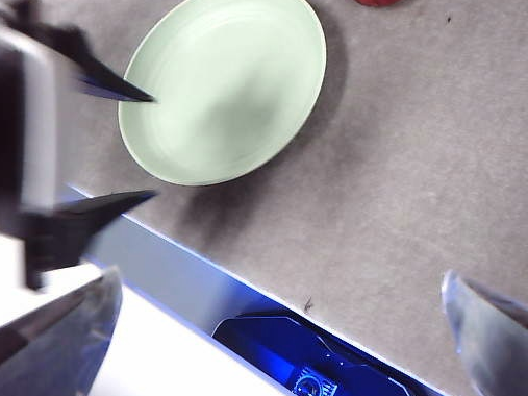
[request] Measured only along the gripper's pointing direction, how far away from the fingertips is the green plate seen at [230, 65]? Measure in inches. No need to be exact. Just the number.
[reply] 13
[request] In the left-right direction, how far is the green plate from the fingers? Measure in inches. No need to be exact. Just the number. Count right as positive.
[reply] -2
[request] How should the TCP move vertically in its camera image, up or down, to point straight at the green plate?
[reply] up
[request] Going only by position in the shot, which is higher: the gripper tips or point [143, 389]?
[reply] the gripper tips
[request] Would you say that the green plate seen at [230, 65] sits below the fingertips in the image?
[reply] no
